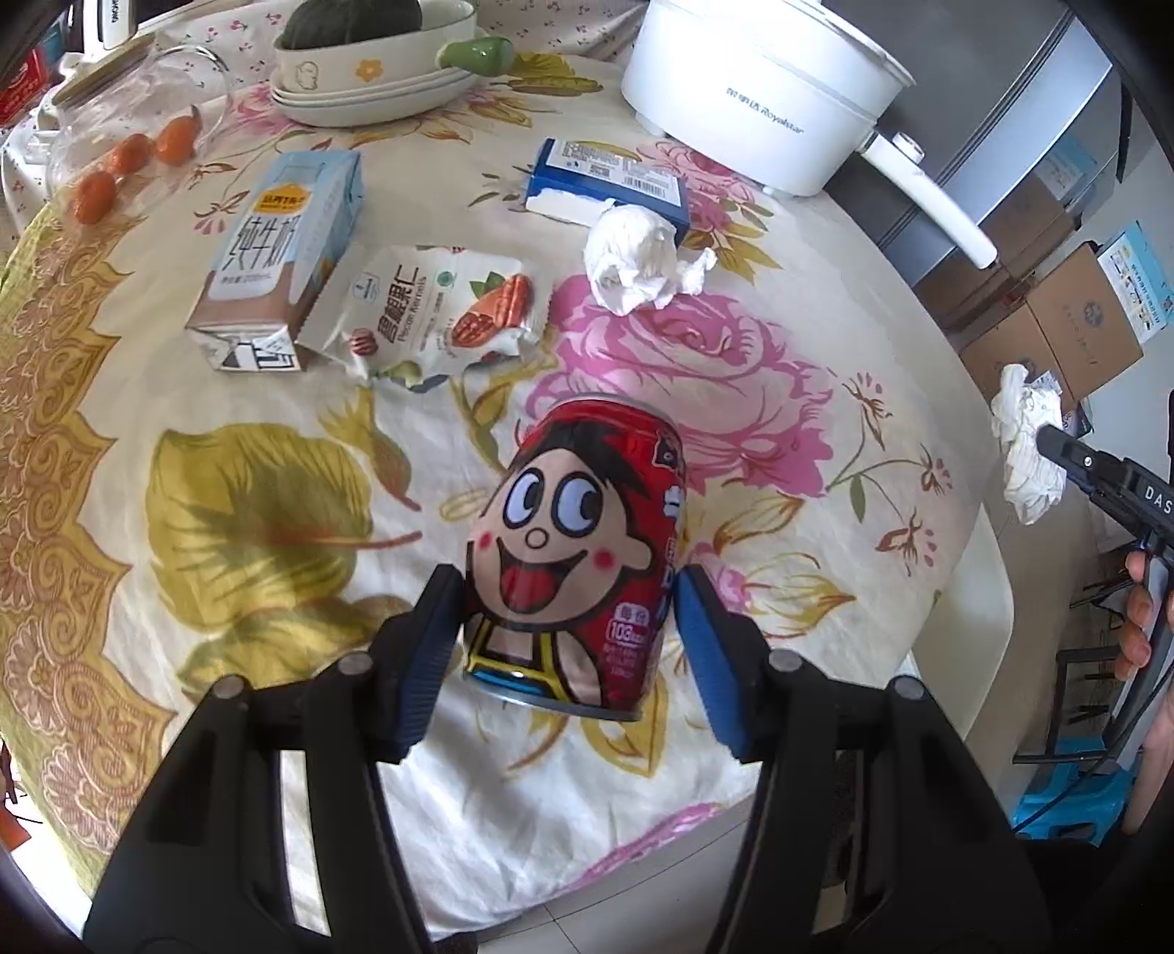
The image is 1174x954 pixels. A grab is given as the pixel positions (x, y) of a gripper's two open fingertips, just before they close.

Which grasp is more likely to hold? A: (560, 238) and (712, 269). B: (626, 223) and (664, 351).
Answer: A

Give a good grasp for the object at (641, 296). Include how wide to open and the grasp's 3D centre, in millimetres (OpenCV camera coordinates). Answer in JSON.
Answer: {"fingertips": [[561, 241], [708, 321]], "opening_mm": 82, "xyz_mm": [33, -89, 206]}

